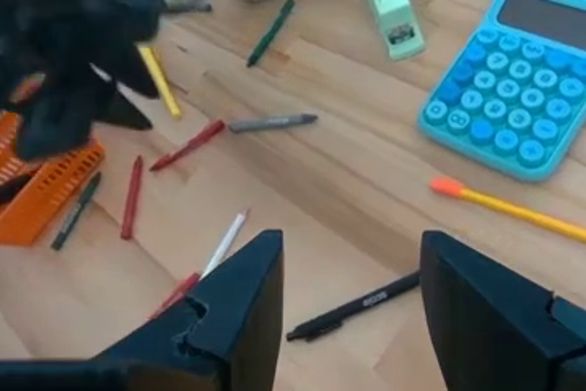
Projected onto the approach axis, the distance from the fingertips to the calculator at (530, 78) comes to 30 centimetres.
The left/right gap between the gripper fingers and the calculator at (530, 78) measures 16 centimetres right.
